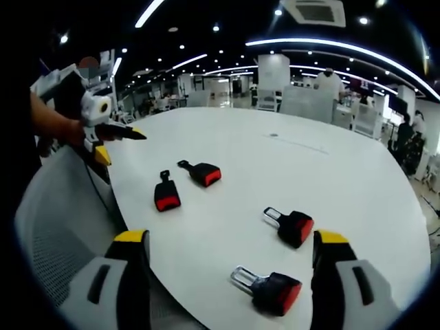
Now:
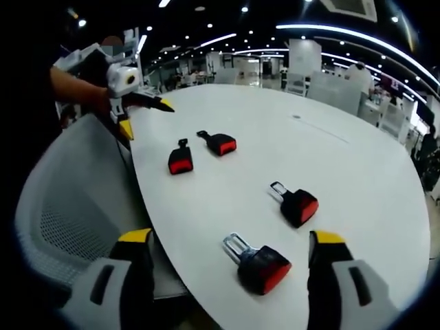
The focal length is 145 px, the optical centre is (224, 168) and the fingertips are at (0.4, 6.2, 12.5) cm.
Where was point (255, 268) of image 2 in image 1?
[269, 294]
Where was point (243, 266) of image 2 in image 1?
[256, 295]
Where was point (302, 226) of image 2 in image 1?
[301, 245]
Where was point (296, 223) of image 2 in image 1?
[295, 243]
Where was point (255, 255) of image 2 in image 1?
[266, 283]
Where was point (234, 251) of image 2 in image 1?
[244, 284]
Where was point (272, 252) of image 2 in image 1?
[281, 277]
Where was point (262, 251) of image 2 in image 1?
[272, 278]
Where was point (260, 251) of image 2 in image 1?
[270, 278]
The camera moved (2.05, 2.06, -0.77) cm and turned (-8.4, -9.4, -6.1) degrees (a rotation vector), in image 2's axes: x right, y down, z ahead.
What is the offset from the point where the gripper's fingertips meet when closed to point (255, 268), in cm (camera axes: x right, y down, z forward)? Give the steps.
Same point in image 1: (269, 294)
Lens distortion: too large to triangulate
Depth by eye ~ 12.6 cm
Right of the camera ~ 3.3 cm
Down from the camera ~ 10.7 cm
Offset = (right, down, depth) - fingertips = (3.3, 10.7, 12.6) - (0.4, 6.2, 12.5) = (2.9, 4.5, 0.1) cm
Would the fingertips close on that exact spot? no
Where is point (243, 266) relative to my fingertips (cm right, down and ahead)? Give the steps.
Same point in image 1: (256, 295)
Lens distortion: too large to triangulate
Depth by eye ~ 13.4 cm
Right of the camera ~ 2.0 cm
Down from the camera ~ 10.9 cm
Offset = (right, down, depth) - fingertips = (2.0, 10.9, 13.4) - (0.4, 6.2, 12.5) = (1.6, 4.7, 0.9) cm
Would the fingertips close on that exact spot? no
